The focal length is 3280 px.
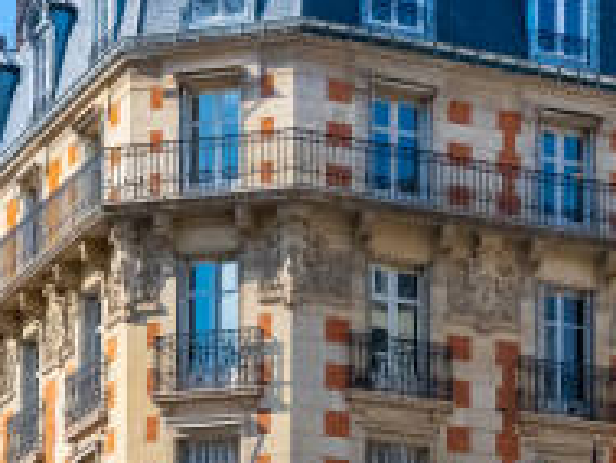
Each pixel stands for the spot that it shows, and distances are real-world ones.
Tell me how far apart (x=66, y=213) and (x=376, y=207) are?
187 inches

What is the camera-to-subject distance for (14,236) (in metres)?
44.7

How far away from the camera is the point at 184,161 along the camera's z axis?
132 feet

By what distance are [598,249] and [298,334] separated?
4401 mm

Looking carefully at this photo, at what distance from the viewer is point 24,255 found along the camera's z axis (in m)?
44.1

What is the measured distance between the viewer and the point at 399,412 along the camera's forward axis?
39.8 meters

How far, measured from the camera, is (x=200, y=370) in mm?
39793

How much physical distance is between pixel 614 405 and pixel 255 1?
22.2ft

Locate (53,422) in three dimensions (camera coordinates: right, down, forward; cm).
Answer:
(-328, 246, 4261)

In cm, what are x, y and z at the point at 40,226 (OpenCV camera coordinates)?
(-353, -6, 4360)

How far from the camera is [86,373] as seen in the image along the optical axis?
41.5 m

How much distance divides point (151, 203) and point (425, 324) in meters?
3.65

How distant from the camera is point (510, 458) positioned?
4036 cm

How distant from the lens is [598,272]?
41.4 metres

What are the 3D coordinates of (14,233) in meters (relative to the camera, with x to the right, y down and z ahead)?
(-3.97, 0.02, 44.71)

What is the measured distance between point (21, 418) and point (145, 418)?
4497 mm

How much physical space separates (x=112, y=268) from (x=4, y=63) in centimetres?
755

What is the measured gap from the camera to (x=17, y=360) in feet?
146
